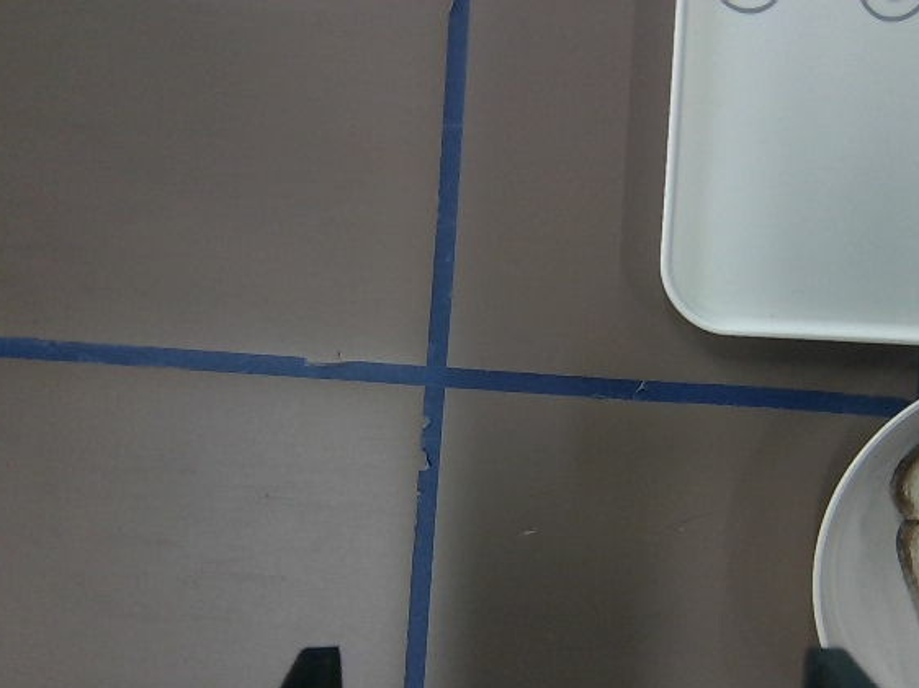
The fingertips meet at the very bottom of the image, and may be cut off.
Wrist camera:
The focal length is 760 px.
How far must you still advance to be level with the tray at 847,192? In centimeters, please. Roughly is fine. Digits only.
22

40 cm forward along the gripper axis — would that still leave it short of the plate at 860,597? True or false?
False

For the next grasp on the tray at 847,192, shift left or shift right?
right

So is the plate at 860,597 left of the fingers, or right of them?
right

